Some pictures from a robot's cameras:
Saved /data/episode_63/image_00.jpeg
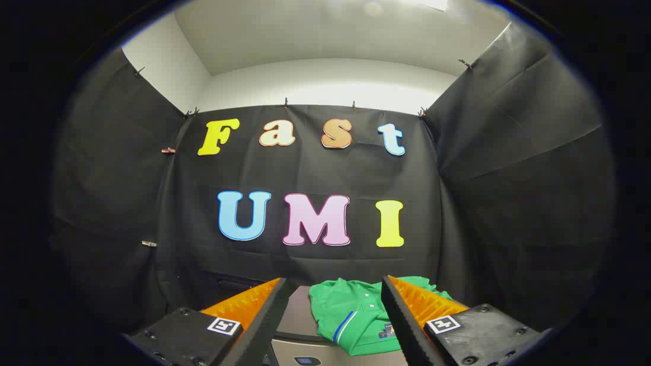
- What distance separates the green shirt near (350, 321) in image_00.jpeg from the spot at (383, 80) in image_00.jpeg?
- 2.03m.
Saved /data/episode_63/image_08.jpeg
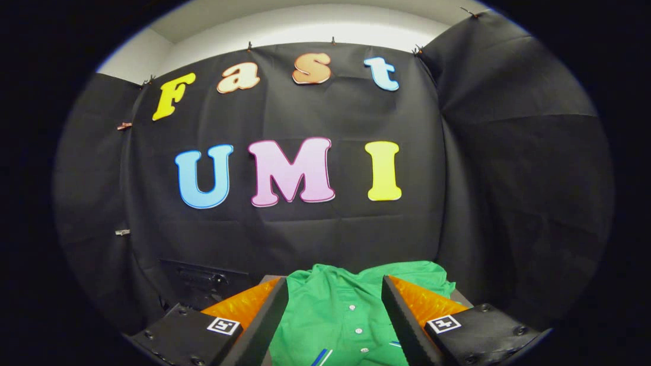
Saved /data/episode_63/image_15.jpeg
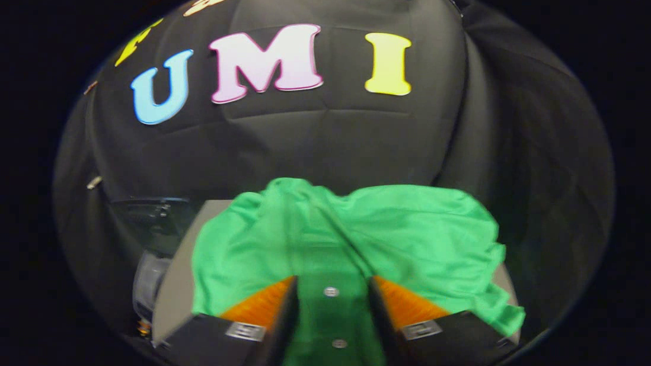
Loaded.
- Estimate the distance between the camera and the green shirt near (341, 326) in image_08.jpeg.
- 0.18m.
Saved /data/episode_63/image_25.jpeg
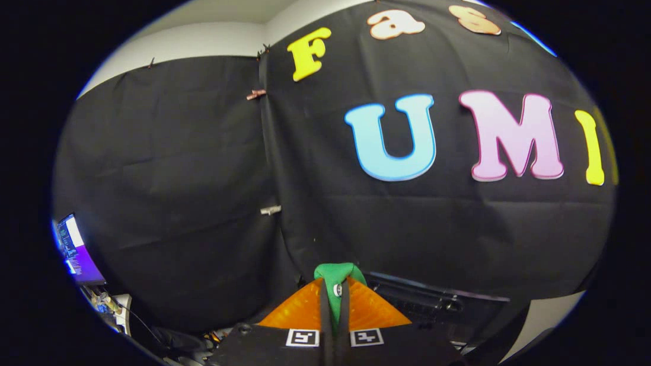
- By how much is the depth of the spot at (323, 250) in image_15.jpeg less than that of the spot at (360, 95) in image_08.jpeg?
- 0.67m.
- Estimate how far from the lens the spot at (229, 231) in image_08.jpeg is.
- 0.74m.
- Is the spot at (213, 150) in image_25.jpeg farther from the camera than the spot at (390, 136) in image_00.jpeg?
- No.
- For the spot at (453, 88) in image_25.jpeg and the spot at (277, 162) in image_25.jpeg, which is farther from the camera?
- The spot at (277, 162) in image_25.jpeg.
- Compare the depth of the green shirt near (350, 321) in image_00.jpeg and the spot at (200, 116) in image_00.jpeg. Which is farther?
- The spot at (200, 116) in image_00.jpeg.
